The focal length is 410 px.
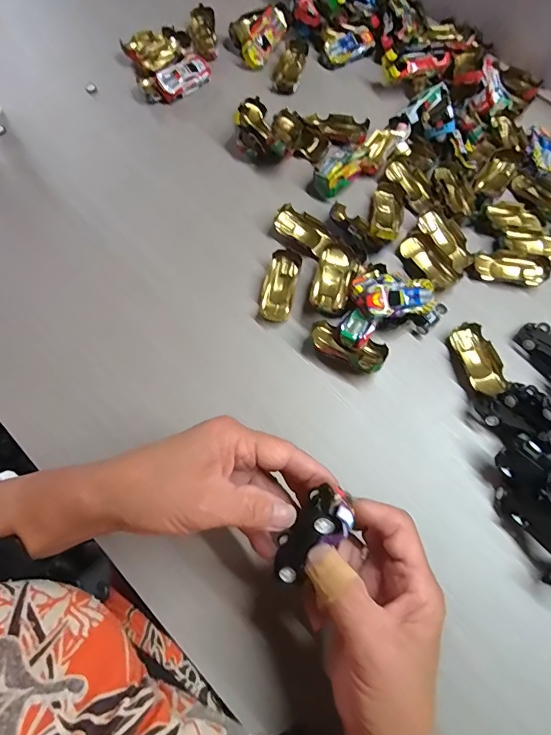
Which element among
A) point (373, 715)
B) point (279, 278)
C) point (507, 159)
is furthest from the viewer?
point (507, 159)

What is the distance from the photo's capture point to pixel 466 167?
39.6 cm

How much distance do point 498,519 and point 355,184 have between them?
1.064 feet

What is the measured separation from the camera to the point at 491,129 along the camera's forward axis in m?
0.43

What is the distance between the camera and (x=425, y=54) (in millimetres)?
419

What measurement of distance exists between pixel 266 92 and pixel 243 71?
1.47 inches

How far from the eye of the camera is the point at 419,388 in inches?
13.64

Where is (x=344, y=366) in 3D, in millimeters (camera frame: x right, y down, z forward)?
(58, -1, 349)

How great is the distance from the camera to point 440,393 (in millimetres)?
345

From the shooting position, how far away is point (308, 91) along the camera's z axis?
0.45m

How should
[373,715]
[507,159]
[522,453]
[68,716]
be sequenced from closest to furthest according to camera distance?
[68,716], [373,715], [522,453], [507,159]

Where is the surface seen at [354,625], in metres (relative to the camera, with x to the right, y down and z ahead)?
(0.040, 0.129, 0.206)

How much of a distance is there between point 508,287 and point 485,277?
25 mm

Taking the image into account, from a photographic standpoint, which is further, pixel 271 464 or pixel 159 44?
pixel 159 44

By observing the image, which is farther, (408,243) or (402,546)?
(408,243)

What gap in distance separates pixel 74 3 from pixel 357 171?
16.03 inches

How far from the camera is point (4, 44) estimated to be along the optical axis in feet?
1.60

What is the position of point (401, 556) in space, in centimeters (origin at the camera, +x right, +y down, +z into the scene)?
(7.1, 10.6, 23.1)

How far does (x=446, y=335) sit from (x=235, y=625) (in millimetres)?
283

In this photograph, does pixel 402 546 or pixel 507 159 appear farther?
pixel 507 159

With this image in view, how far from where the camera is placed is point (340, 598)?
21.3 centimetres

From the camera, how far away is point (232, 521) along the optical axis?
0.22m

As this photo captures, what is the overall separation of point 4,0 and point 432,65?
50.4 cm
